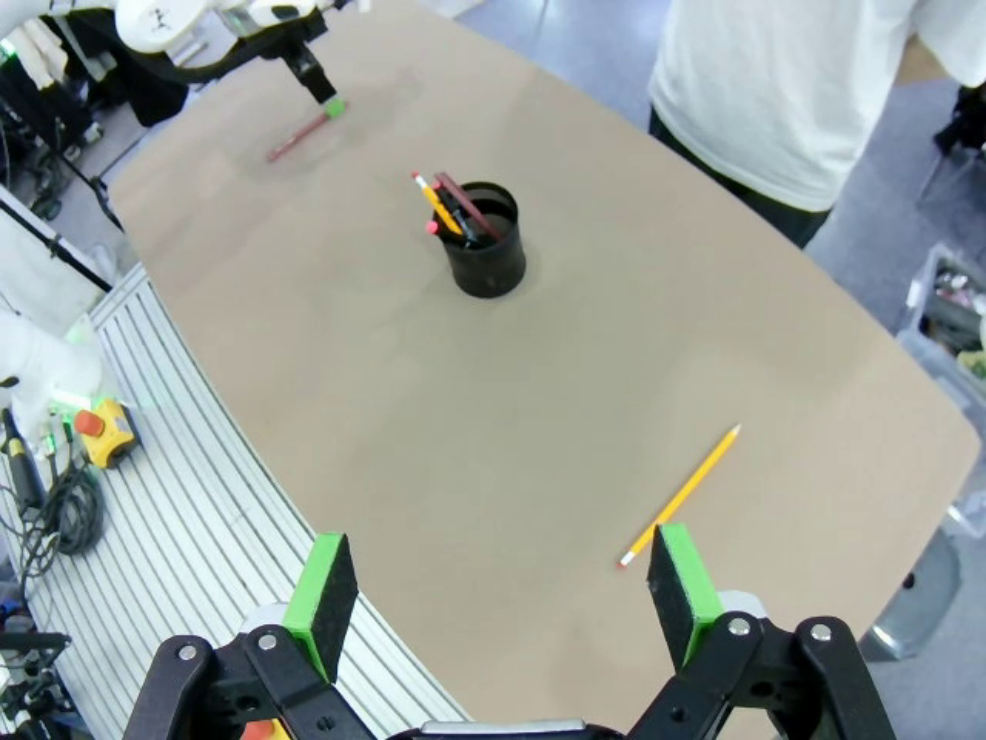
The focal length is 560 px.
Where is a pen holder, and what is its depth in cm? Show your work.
Location: (487, 265)
Endpoints: (469, 184), (492, 296)
Apparent size = √((492 - 469)² + (296 - 184)²) = 114 px
Actual size ≈ 11.8 cm
Depth = focal length × actual size / apparent size = 560 × 11.8 / 114 = 58.0 cm
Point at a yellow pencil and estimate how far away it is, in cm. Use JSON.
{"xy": [727, 440], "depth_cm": 51.5}
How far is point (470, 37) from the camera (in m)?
0.74
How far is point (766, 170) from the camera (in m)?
0.68
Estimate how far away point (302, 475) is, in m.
0.56
